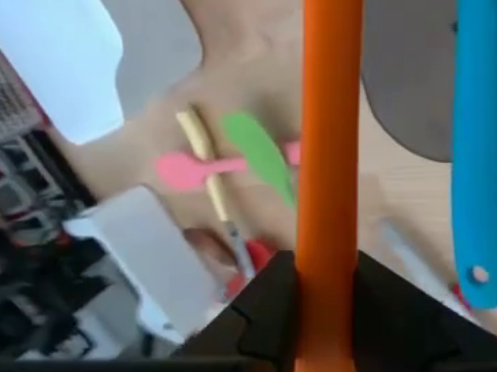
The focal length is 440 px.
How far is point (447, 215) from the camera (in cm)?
27.1
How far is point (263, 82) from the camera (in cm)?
31.1
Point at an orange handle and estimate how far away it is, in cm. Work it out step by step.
Pixel: (322, 167)
Opposite edges: (298, 189), (356, 190)
Size in the image = √((356 - 298)² + (190 - 189)²) = 58 px
Physical size ≈ 1.2 cm
Depth = focal length · physical size / size in the image = 440 · 1.2 / 58 = 9.1 cm
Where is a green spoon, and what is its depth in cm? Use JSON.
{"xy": [247, 134], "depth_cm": 31.9}
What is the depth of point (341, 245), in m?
0.090
